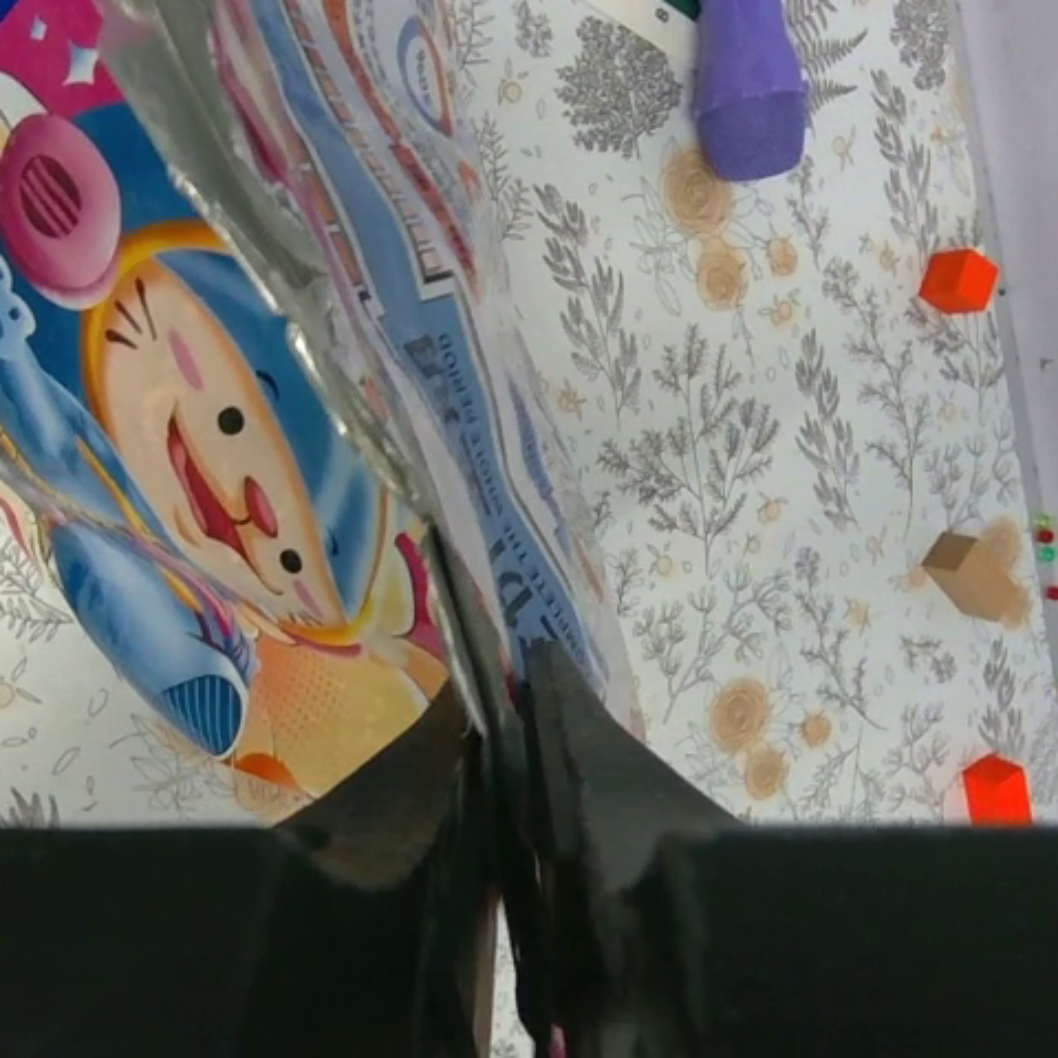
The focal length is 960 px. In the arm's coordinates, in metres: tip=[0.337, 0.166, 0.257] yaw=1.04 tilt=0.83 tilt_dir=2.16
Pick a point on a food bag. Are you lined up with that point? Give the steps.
Food bag: at (181, 270)
Where the gripper would land if lowered vertically: (249, 502)
Error right in the picture ≈ -0.043 m
Error up in the picture ≈ 0.062 m
Picture right, in the arm's axes = (cos(yaw), sin(yaw)) = (cos(1.04), sin(1.04)) = (0.506, 0.862)
Picture up, in the arm's axes = (-sin(yaw), cos(yaw)) = (-0.862, 0.506)
Move = error right × picture right + error up × picture up = -0.043 × (0.506, 0.862) + 0.062 × (-0.862, 0.506) = (-0.075, -0.006) m
Goal = tip + move = (0.337, 0.166) + (-0.075, -0.006) = (0.262, 0.160) m
Distance to move = √((-0.075)² + (-0.006)²) = 0.075 m
Lined up (within 0.02 m)? 0.075 ≥ 0.02, so no
